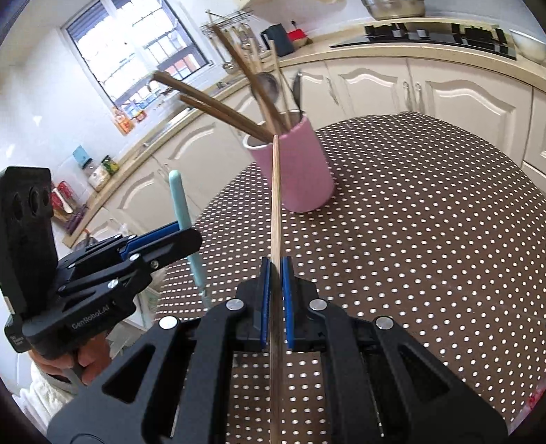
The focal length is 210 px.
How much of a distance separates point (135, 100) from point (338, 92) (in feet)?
4.839

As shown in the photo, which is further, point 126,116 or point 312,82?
point 126,116

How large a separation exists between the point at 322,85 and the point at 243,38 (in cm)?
97.5

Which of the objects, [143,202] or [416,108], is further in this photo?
[143,202]

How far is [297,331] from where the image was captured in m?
0.072

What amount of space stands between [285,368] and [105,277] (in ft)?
0.580

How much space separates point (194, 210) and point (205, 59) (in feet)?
3.947

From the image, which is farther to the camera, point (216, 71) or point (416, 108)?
point (216, 71)

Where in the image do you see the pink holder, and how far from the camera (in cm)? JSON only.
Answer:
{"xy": [303, 168], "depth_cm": 24.8}

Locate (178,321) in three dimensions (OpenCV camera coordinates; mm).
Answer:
(-36, 38, 70)

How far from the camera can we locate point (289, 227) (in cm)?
29.4

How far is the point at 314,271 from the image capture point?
0.235 m

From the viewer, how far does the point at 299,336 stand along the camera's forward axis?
6.9 centimetres

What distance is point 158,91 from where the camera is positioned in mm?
1187

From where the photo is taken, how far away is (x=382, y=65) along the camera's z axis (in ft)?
1.636

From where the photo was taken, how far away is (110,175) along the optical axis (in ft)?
4.055

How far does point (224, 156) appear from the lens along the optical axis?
1154 mm

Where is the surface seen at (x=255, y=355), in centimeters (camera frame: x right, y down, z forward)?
(-2.0, 14.4, 20.0)

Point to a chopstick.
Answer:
[275,203]
